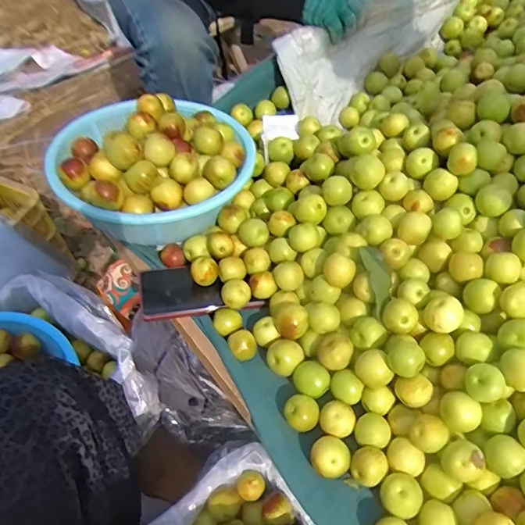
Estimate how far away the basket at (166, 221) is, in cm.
62.7
